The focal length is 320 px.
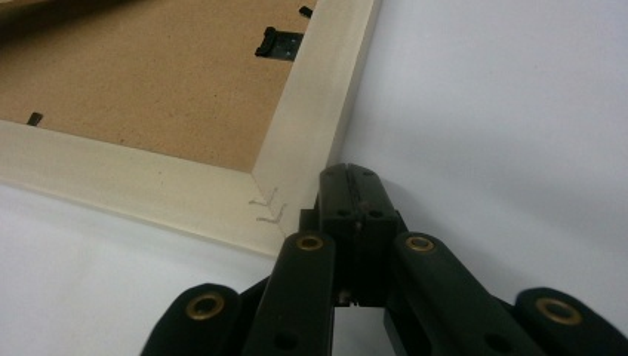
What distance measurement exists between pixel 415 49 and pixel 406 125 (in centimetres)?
3.8

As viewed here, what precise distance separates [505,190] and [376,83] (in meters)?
0.063

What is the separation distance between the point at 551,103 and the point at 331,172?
0.091m

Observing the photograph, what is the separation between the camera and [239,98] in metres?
0.156

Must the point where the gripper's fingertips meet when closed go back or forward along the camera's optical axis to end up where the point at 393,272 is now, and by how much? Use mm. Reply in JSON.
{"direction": "back", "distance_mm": 39}

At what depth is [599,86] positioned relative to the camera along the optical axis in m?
0.120

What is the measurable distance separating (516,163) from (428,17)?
0.251ft

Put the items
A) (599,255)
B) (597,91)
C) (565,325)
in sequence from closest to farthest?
(565,325), (599,255), (597,91)

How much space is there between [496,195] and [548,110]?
0.042m

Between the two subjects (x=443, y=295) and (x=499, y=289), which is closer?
(x=443, y=295)

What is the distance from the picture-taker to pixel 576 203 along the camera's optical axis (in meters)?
0.105

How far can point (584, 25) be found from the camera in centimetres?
13.2

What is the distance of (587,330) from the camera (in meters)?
0.051

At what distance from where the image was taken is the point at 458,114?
12.4 centimetres

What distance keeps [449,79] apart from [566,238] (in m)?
0.071

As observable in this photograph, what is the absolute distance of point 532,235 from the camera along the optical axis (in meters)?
0.103

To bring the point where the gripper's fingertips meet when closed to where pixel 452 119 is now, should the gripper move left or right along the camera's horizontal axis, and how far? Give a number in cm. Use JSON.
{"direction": "right", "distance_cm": 4.5}

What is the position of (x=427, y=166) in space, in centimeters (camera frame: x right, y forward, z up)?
(4.1, 11.7, 0.4)

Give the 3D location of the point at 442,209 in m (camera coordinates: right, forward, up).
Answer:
(0.044, 0.111, -0.011)

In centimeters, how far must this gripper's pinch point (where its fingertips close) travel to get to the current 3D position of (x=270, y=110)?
5.7

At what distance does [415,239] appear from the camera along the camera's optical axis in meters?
0.072

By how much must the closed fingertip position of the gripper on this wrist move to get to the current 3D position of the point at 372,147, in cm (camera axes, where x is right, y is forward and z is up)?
(1.4, 1.3, 1.8)

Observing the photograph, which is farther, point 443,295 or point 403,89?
point 403,89

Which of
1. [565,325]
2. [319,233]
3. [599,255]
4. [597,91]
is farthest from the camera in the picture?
[597,91]

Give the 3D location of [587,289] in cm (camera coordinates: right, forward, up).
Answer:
(8.2, 9.6, -3.4)

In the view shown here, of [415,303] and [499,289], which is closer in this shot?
[415,303]

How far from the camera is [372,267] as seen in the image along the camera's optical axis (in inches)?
3.06
